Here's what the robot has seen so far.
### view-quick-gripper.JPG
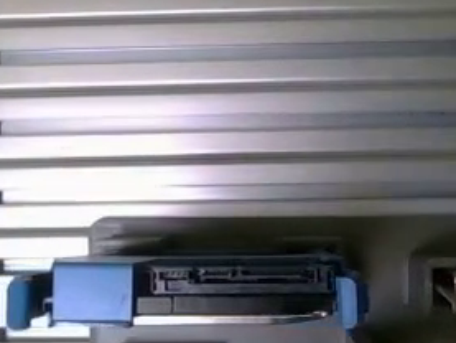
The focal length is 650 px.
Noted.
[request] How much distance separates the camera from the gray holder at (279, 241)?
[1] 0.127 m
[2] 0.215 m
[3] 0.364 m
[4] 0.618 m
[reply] 3
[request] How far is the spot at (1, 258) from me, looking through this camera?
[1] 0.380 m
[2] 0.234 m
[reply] 1
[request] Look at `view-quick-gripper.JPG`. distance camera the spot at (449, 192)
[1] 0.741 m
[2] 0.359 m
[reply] 2
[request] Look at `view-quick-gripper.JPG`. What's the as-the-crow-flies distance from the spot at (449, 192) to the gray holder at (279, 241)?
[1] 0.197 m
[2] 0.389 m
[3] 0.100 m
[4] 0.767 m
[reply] 3
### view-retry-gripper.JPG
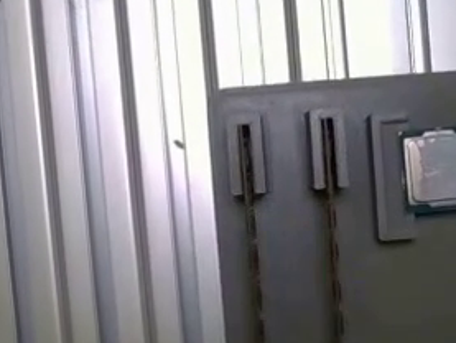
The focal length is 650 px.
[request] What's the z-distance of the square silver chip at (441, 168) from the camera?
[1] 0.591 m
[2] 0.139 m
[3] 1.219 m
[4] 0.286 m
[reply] 4
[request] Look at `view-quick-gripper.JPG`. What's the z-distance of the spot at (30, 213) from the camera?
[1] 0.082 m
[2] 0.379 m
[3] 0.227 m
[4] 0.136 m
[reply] 2
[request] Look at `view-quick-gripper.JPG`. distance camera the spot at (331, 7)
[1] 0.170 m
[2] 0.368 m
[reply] 2
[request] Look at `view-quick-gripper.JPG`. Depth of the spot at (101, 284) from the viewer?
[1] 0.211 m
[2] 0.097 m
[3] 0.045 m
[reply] 1
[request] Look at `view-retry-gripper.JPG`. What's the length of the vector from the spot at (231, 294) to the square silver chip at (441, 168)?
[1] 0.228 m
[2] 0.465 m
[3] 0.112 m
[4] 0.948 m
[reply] 3
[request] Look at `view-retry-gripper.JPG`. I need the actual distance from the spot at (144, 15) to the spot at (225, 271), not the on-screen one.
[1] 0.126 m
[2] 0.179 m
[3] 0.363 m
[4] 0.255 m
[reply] 1
